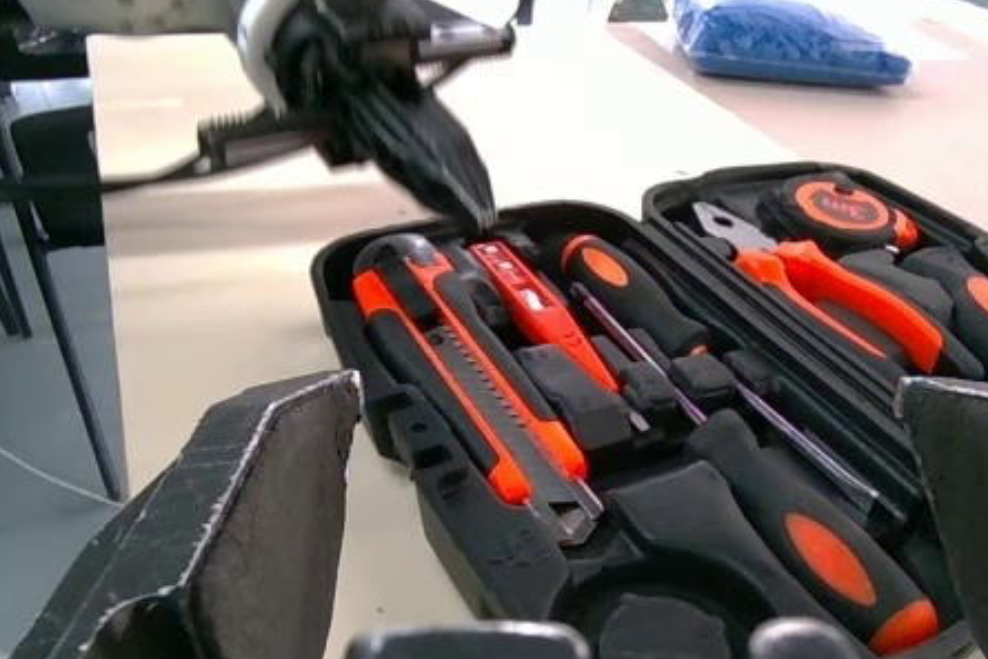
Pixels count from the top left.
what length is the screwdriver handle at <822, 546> At its longest, the screwdriver handle at <822, 546> measures roughly 0.090 m.
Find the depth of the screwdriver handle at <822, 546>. From the lens, the screwdriver handle at <822, 546> is about 0.239 m away.
